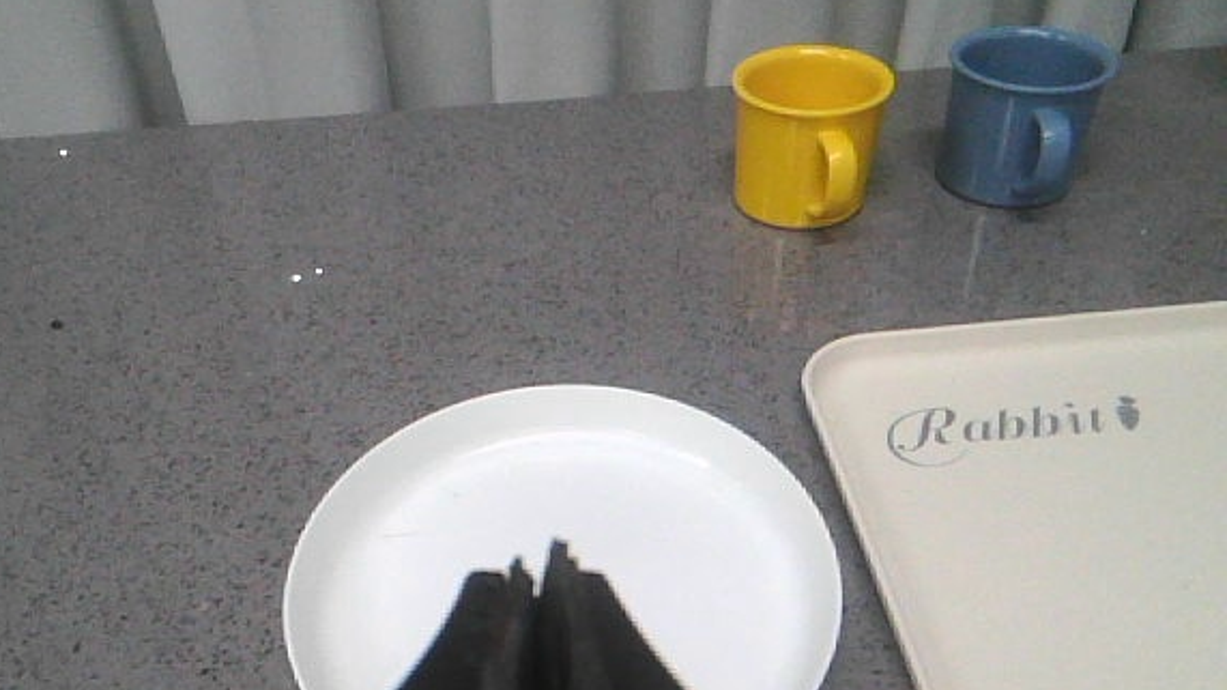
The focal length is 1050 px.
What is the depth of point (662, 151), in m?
0.61
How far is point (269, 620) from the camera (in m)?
0.37
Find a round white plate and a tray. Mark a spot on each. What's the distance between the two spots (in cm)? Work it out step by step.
Round white plate: at (665, 499), depth ~ 40.1 cm
Tray: at (1028, 465), depth ~ 39.7 cm
Gap across the image ~ 13.6 cm
Depth gap = 40.1 - 39.7 = 0.4 cm
Total distance = sqrt(gap across the image**2 + depth gap**2) = sqrt(13.6**2 + 0.4**2) = 13.6 cm
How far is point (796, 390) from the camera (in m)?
0.45
